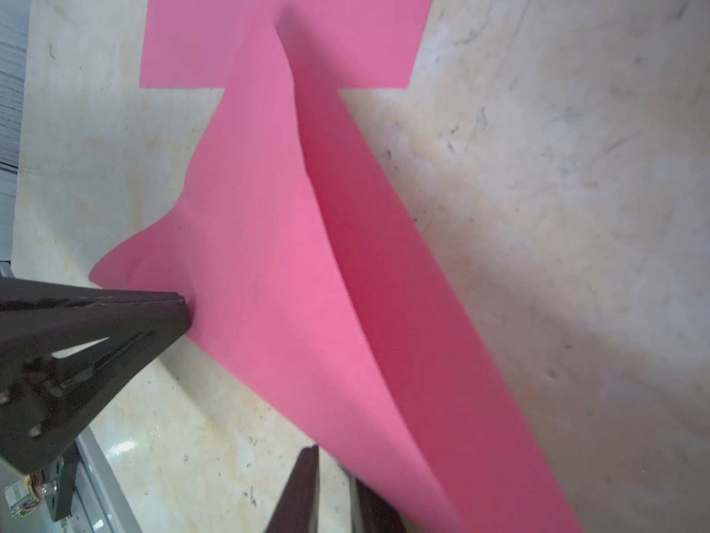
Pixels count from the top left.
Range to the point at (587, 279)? 0.066 m
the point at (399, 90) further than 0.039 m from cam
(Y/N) Y
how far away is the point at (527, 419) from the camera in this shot 0.069 m
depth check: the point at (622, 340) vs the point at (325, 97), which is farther The point at (325, 97)
